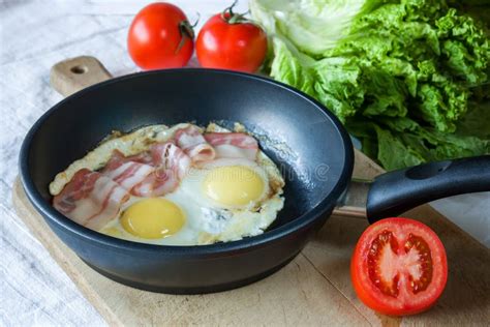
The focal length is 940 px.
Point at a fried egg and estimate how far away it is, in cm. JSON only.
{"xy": [193, 199], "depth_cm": 67.8}
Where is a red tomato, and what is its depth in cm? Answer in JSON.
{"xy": [399, 267], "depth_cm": 60.9}
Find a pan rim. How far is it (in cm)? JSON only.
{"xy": [186, 248], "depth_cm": 57.4}
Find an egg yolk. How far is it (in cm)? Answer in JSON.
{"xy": [153, 218], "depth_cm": 64.9}
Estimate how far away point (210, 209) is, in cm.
67.1
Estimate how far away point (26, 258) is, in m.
0.70
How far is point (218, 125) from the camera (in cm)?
75.4
